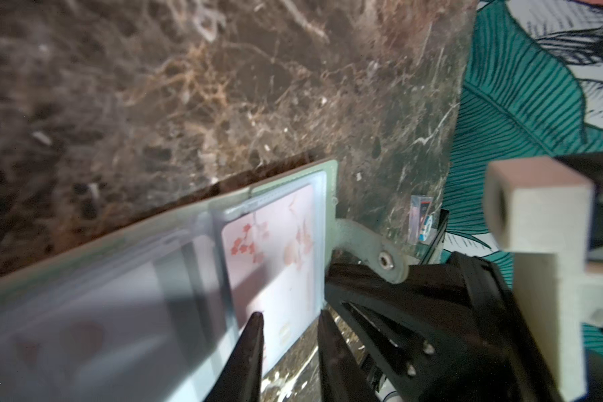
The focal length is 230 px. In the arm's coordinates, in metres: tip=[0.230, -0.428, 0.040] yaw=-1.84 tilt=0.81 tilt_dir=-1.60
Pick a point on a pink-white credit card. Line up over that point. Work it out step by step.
Pink-white credit card: pixel (272, 250)
Spot straight below the gripper: (260, 303)
Error right in the image ≈ 0.007 m
Error up in the image ≈ 0.023 m
Image right, in the arm's axes = (cos(yaw), sin(yaw)) = (cos(-1.84), sin(-1.84)) = (-0.266, -0.964)
Image up, in the arm's axes = (-sin(yaw), cos(yaw)) = (0.964, -0.266)
Move = error right × image right + error up × image up = 0.007 × (-0.266, -0.964) + 0.023 × (0.964, -0.266) = (0.020, -0.013) m
Goal = tip + move = (0.230, -0.428) + (0.020, -0.013) = (0.250, -0.441) m
Distance to move = √(0.020² + (-0.013)²) = 0.024 m
Lined up to begin with (within 0.02 m)? 0.024 ≥ 0.02, so no
